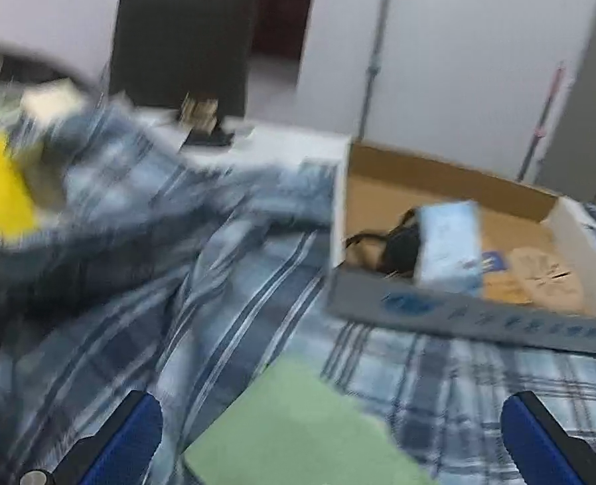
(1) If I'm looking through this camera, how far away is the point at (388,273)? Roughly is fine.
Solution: Roughly 27 cm.
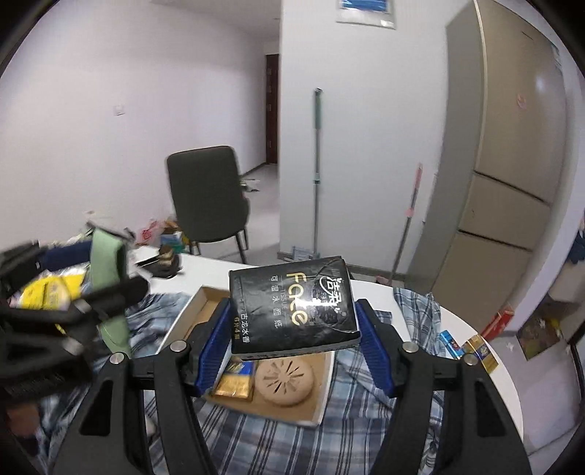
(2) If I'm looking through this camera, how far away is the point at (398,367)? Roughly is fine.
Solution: Roughly 7 cm.
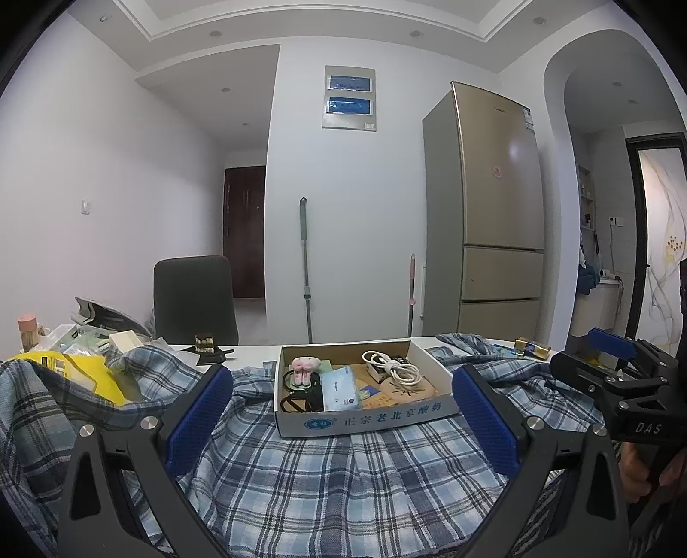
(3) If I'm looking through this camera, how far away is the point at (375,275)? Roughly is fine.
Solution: Roughly 153 cm.
